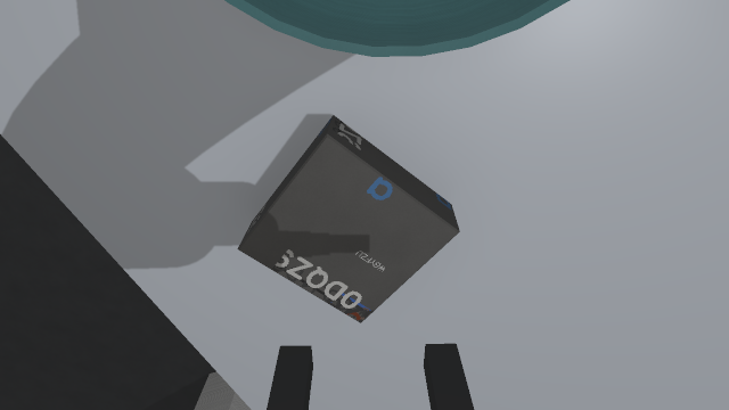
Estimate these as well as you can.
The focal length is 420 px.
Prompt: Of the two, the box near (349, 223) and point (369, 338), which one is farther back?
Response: Point (369, 338)

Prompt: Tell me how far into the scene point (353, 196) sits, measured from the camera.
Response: 17.9 cm

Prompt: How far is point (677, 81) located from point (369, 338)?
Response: 20.4 cm

